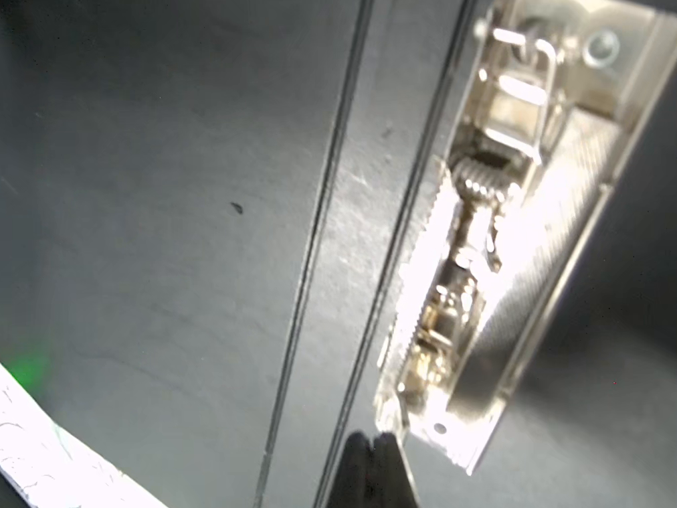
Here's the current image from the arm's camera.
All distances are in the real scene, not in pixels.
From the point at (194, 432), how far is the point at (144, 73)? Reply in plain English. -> Straight-line distance, the point at (194, 432) to the point at (144, 73): 4.5 inches.
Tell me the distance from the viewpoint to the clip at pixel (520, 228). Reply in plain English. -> The clip at pixel (520, 228) has a depth from the camera of 3.4 inches.
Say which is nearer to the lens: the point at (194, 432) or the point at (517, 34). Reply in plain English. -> In this photo, of the point at (194, 432) and the point at (517, 34), the one closer to the camera is the point at (517, 34).
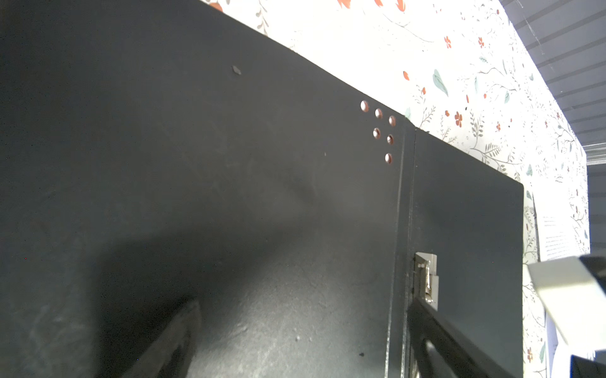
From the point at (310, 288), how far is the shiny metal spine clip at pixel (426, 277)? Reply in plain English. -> Straight-line distance, the point at (310, 288) to the shiny metal spine clip at pixel (426, 277): 4.3 inches.
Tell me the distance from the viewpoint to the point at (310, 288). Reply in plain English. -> The point at (310, 288) has a depth from the camera of 5.2 inches.
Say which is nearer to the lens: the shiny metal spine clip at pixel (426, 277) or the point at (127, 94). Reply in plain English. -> In this photo, of the shiny metal spine clip at pixel (426, 277) and the point at (127, 94), the one closer to the camera is the point at (127, 94).
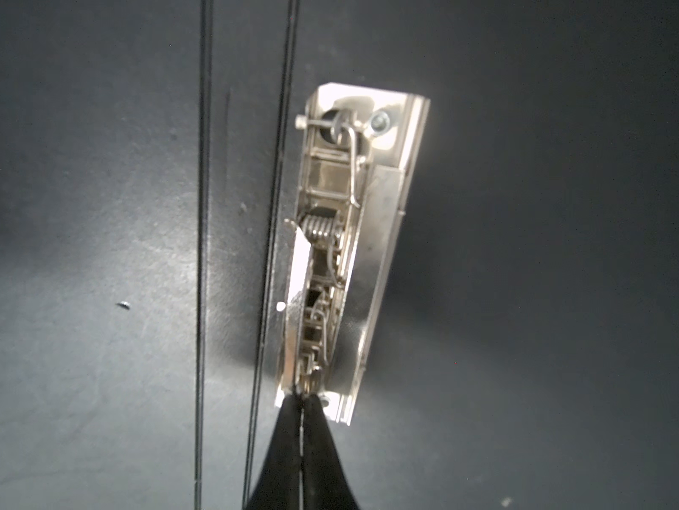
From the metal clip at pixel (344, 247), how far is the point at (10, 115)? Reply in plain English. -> Straight-line distance, the metal clip at pixel (344, 247) to the point at (10, 115): 3.8 inches.
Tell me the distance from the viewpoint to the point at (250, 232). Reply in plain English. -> The point at (250, 232) has a depth from the camera of 3.2 inches.
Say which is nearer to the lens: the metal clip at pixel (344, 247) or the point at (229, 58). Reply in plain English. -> In this photo, of the metal clip at pixel (344, 247) and the point at (229, 58), the one closer to the camera is the point at (229, 58).
